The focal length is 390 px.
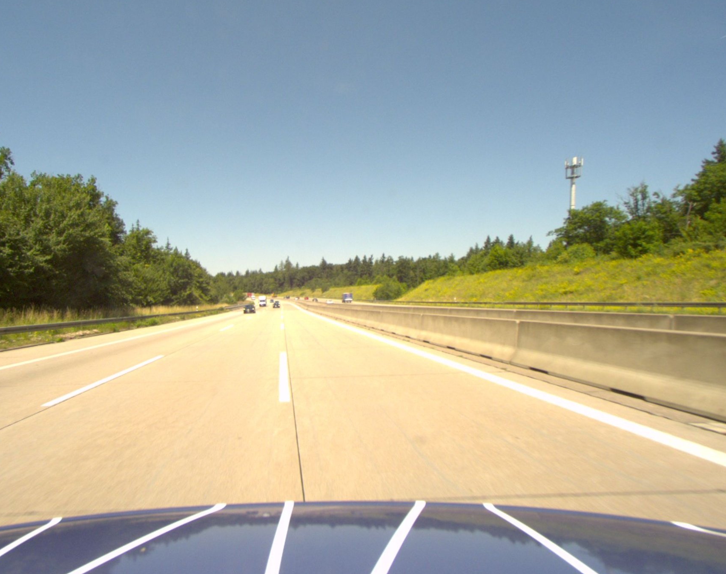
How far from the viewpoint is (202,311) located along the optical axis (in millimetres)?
51246

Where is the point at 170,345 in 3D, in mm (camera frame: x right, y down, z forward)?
(-8143, 2455, 14962)

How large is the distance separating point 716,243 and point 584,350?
39.6m

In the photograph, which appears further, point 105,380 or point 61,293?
point 61,293

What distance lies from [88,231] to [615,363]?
2832 cm

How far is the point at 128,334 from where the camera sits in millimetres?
21486

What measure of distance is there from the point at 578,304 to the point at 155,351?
34696 millimetres

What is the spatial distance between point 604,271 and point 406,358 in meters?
43.6

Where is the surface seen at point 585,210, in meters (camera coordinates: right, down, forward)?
(36.83, -12.78, 76.50)

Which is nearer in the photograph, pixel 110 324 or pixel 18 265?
pixel 18 265

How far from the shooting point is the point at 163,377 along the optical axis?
8.21 meters

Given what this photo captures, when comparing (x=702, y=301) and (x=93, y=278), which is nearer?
(x=93, y=278)

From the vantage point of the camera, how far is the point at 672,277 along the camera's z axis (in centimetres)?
3835

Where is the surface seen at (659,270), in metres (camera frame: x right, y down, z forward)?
(25.29, -1.25, 40.07)

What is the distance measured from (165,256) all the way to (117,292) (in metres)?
34.8

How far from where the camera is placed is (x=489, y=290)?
63.8 meters

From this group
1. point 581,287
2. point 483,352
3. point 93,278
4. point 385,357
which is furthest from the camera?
point 581,287

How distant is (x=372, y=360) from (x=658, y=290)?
35567mm

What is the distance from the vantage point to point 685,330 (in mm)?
9929

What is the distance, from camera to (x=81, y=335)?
18019mm

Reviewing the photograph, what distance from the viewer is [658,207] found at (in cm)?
7424

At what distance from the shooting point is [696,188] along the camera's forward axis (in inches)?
2879

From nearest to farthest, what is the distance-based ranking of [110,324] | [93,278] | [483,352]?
1. [483,352]
2. [110,324]
3. [93,278]
